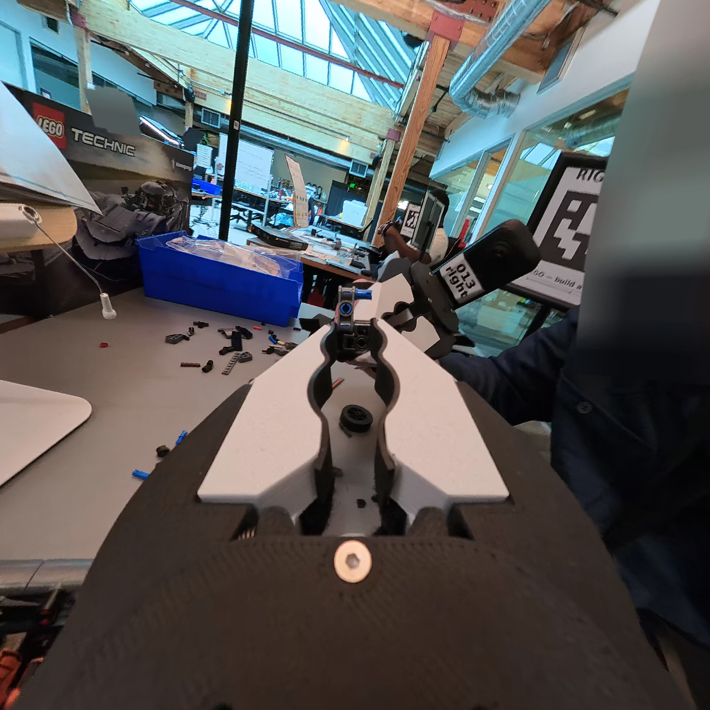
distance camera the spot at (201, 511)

0.060 m

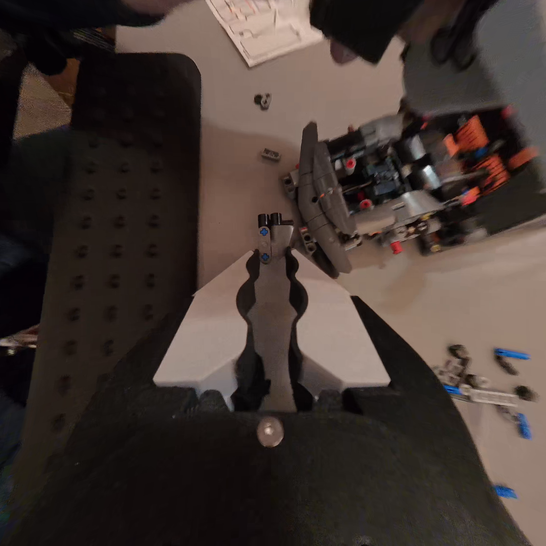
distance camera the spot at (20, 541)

0.039 m

